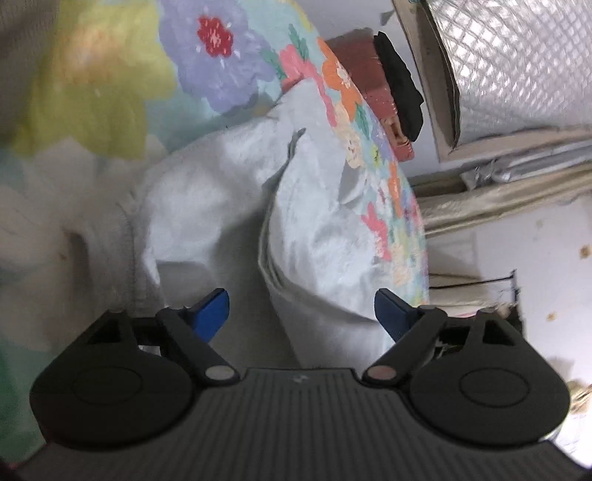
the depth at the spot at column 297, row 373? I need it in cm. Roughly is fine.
Roughly 6 cm
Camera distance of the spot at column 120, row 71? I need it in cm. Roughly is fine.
Roughly 11 cm
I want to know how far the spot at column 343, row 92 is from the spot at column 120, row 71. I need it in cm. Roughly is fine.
Roughly 44 cm
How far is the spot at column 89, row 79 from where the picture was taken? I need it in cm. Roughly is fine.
Roughly 10 cm
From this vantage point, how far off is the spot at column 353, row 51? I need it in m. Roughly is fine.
Roughly 0.71 m
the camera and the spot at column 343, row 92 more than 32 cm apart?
Yes
